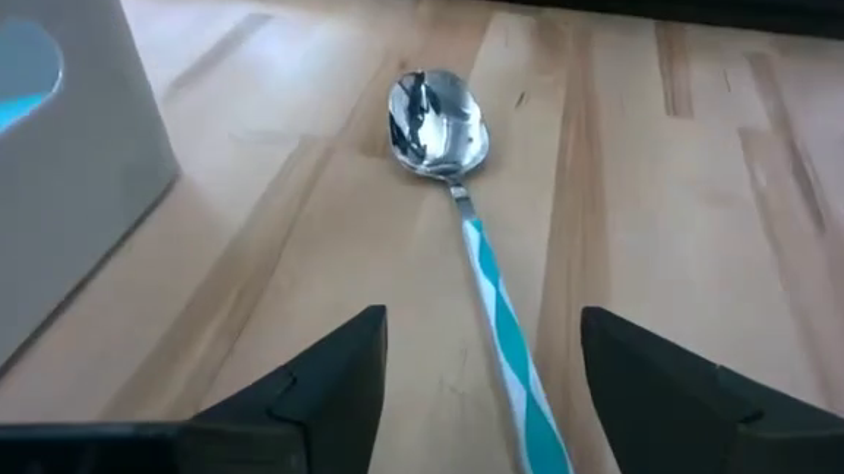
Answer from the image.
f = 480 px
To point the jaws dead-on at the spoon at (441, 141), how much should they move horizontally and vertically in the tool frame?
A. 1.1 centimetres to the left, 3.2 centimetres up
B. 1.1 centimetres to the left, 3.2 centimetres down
A
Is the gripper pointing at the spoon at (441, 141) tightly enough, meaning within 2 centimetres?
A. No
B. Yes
A
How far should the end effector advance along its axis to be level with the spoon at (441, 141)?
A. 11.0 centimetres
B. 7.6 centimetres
B
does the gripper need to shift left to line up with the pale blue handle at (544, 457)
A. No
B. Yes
A
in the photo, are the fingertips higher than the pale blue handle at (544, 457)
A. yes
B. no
A
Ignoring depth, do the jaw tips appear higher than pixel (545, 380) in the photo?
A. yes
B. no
A
